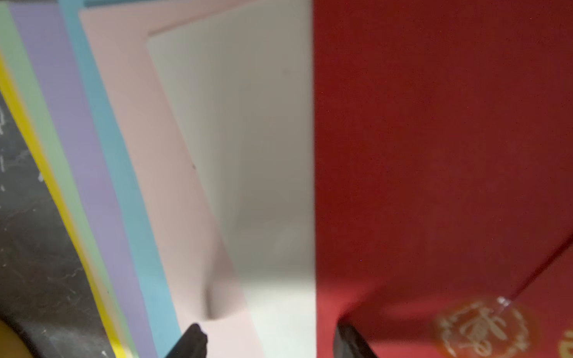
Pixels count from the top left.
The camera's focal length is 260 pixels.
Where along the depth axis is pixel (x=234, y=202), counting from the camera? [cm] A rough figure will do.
Depth: 9cm.
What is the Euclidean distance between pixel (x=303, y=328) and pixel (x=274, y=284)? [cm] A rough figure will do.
roughly 2cm
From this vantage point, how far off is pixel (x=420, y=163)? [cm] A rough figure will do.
Depth: 7cm.
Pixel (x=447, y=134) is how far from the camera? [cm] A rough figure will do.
Depth: 7cm.
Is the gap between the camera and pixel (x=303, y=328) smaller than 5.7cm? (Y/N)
N
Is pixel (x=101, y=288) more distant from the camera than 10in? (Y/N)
N
